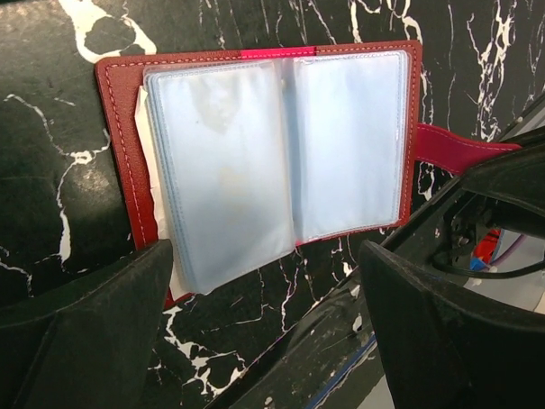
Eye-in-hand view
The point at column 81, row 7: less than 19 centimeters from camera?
Yep.

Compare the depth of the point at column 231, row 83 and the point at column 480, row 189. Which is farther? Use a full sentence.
Checking the point at column 231, row 83 against the point at column 480, row 189, the farther from the camera turns out to be the point at column 480, row 189.

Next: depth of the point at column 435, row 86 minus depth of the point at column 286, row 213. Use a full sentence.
Measured from the camera, the point at column 435, row 86 sits behind the point at column 286, row 213 by 7.9 centimeters.

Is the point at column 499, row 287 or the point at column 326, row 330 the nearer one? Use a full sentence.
Of the two, the point at column 499, row 287 and the point at column 326, row 330, the one nearest the camera is the point at column 326, row 330.

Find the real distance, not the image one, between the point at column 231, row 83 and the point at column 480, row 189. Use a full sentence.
The direct distance between the point at column 231, row 83 and the point at column 480, row 189 works out to 13.5 centimeters.

